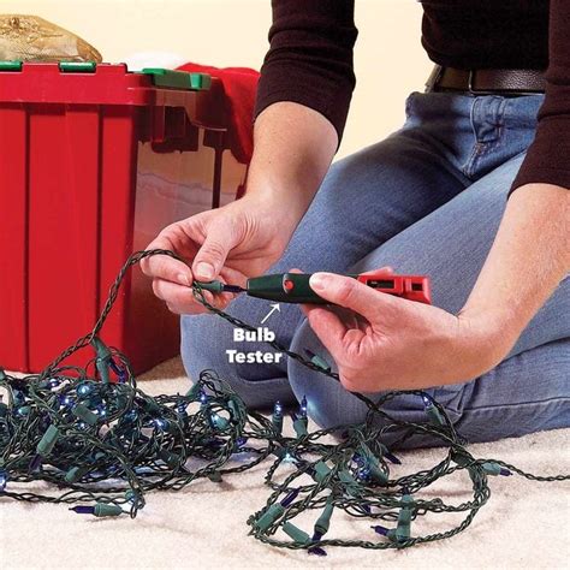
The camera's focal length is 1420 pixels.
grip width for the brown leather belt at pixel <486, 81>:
0.03 m
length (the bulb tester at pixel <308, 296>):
0.19 m
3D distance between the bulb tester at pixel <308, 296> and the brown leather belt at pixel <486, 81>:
0.47 m
